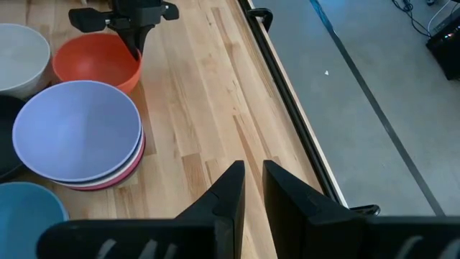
how far should the hand go to the side and up or down to be in front of the blue bowl at (32, 211)
A rough figure will do.
Jog 33 cm to the left and 19 cm down.
What's the along-axis gap between the gripper tips and the blue bowl at (32, 211)? A rough figure will do.
20 cm.
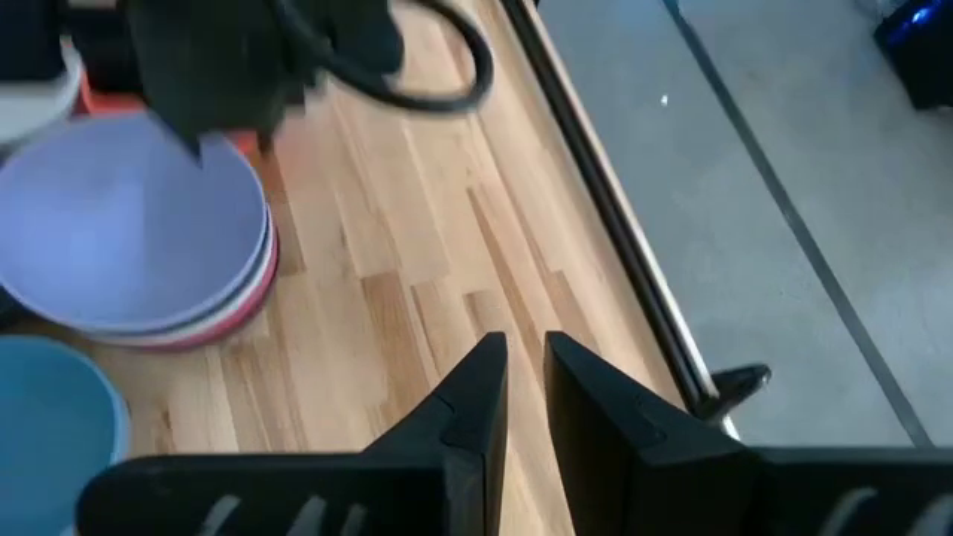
how far should the hand go to the side and up or down to be in front of the blue bowl at (64, 416)
A rough figure will do.
Jog 33 cm to the left and 17 cm down.
What's the along-axis gap between the gripper tips and the blue bowl at (64, 416)? A rough figure will do.
20 cm.
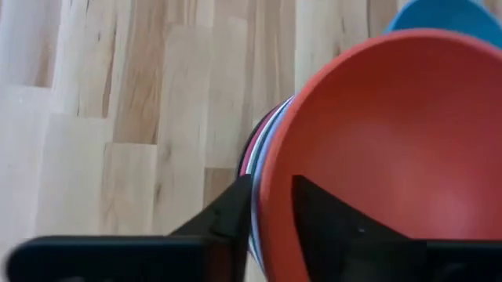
how far should the hand go to the side and up or down to be in front of the red bowl at (389, 133)
A rough figure will do.
Jog 7 cm to the right and 1 cm up.
What's the along-axis gap between the gripper tips and the red bowl at (389, 133)? A rough figure will do.
5 cm.
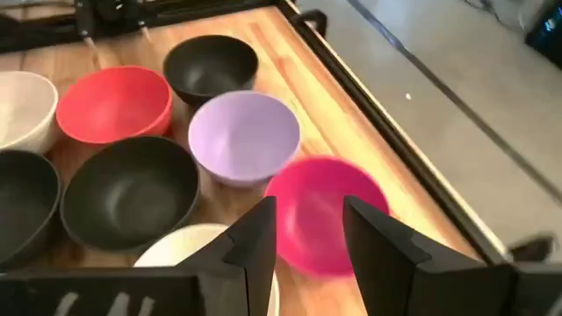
how far should the hand go to the side and up or down to be in front of the white bowl at (188, 240)
A rough figure will do.
Jog 12 cm to the left and 13 cm down.
What's the along-axis gap between the gripper tips and the white bowl at (188, 240)? A rough figure will do.
16 cm.
